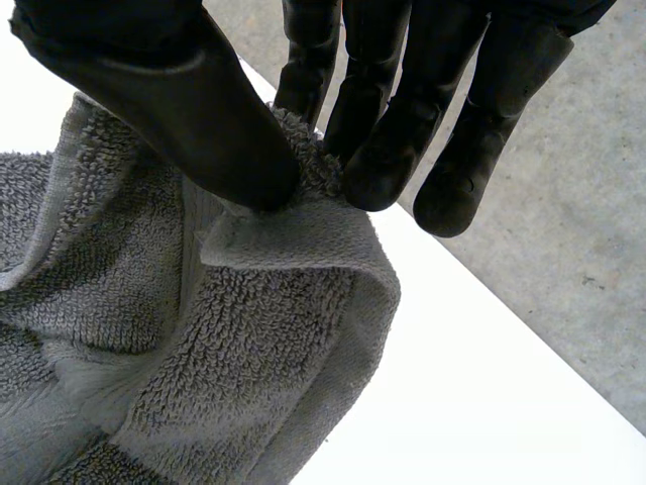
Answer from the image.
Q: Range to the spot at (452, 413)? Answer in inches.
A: 12.4 in
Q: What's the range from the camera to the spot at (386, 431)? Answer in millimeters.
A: 258 mm
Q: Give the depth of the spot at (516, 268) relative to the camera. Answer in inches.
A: 23.0 in
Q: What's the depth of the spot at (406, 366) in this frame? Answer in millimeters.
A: 322 mm
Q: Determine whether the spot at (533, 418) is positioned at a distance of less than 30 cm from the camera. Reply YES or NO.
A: NO
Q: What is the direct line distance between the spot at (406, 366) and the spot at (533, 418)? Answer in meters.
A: 0.173 m
